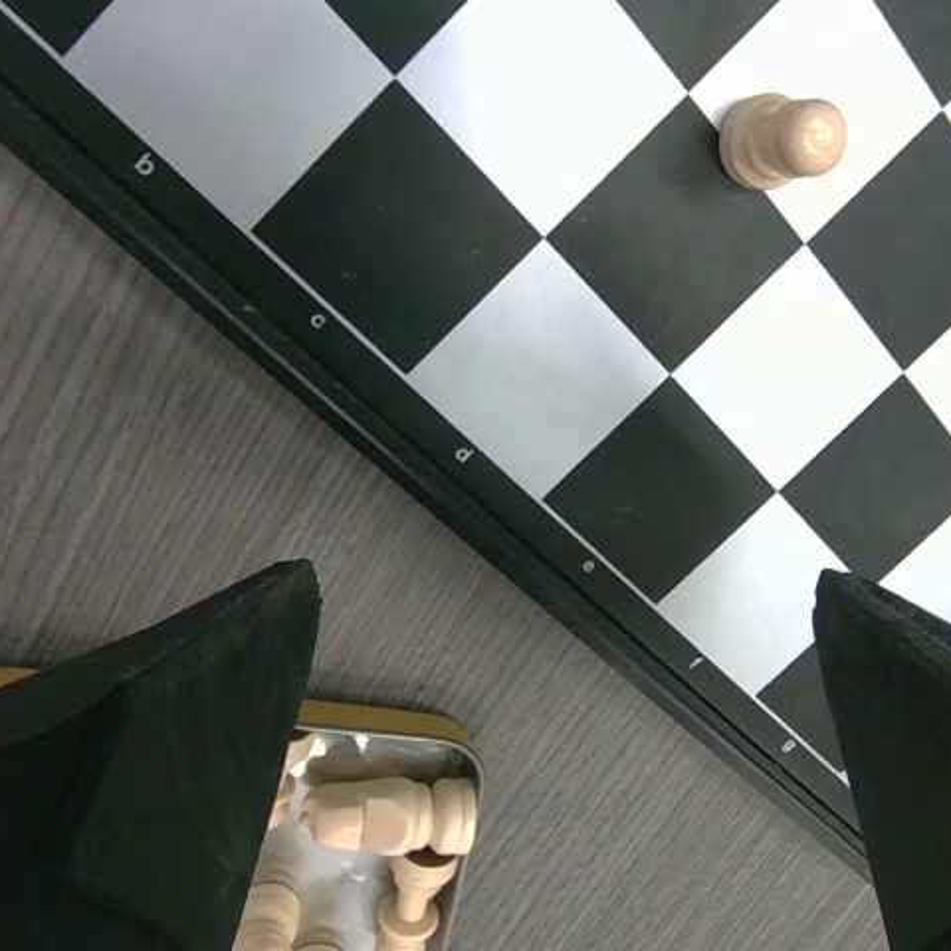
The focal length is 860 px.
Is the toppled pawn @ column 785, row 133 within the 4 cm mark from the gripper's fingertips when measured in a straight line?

No.

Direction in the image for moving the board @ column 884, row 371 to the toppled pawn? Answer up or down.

Up.

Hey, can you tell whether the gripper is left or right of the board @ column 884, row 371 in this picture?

Left.

